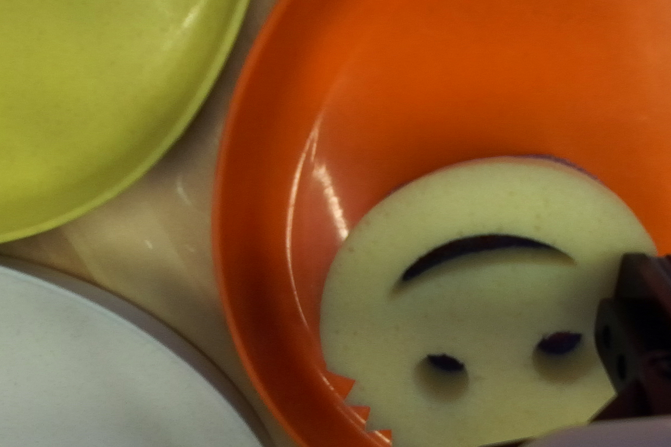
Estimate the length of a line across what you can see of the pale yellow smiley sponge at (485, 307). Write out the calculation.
Actual size: about 9.6 cm
Edge pixels: (337, 373), (649, 236)
Size in pixels = sqrt((649 - 337)^2 + (373 - 236)^2) = 341 px
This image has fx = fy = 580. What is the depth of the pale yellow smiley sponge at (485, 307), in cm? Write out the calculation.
Distance = focal length * actual size / size in pixels = 580 * 9.6 / 341 = 16.3 cm
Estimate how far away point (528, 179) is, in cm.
14.7
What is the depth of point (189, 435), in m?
0.247
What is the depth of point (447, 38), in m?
0.175
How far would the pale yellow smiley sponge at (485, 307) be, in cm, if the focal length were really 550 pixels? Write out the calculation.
Distance = focal length * actual size / size in pixels = 550 * 9.6 / 341 = 15.5 cm
